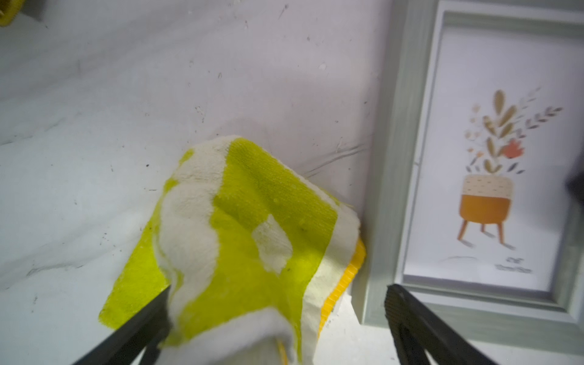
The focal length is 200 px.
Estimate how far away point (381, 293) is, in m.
0.129
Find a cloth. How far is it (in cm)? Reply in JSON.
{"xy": [230, 190], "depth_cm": 10.4}
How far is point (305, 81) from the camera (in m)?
0.136
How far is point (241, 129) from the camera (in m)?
0.141
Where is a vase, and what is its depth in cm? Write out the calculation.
Position in the image: (487, 190)
Endpoints: (482, 232), (488, 175)
Span in pixels = √((488 − 482)² + (232 − 175)²) = 57 px
Physical span ≈ 3.4 cm
Depth = focal length × physical span ÷ span in pixels = 200 × 3.4 ÷ 57 = 11.9 cm
